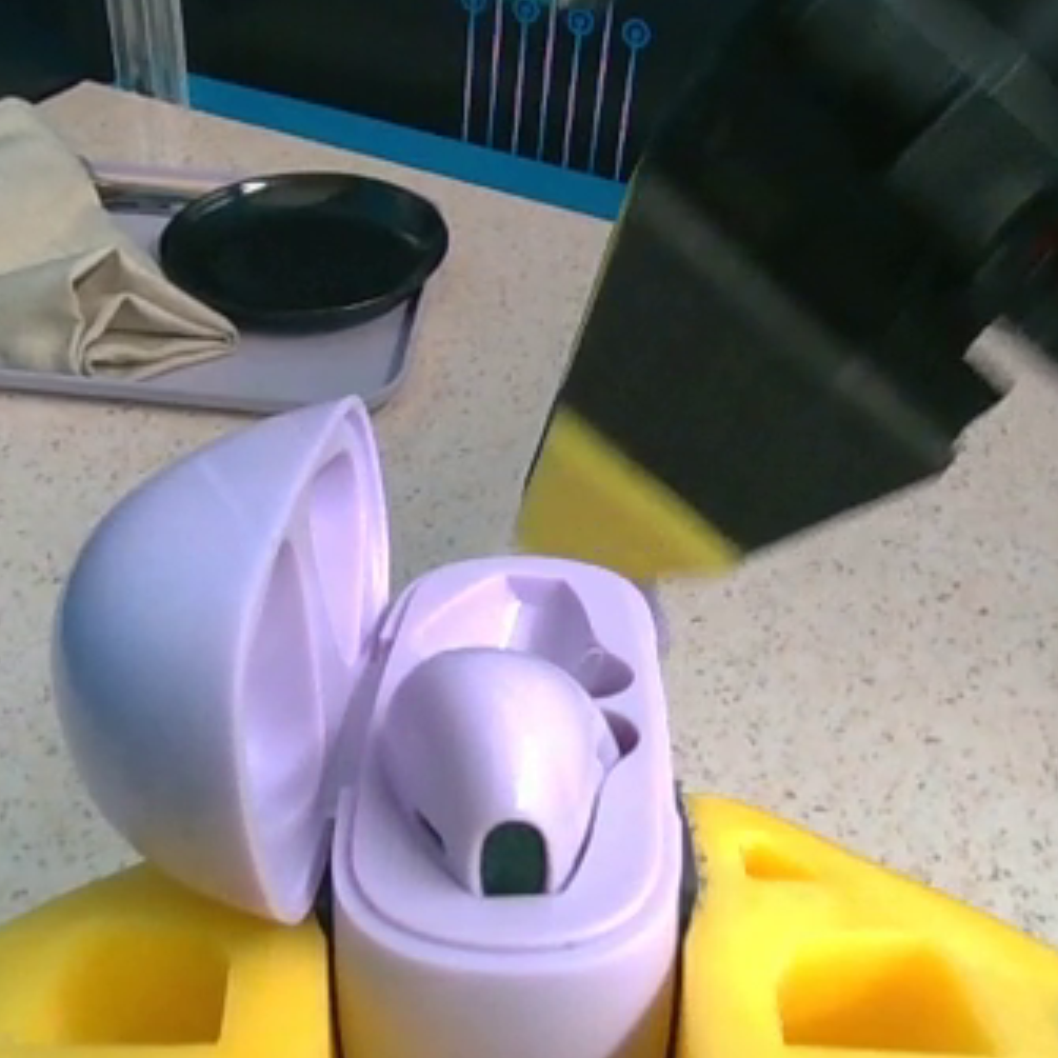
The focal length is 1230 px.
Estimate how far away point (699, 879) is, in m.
0.072
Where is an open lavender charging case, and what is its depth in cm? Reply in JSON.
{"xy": [494, 936], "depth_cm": 6.2}
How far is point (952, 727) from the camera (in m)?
0.433
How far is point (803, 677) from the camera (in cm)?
44.8
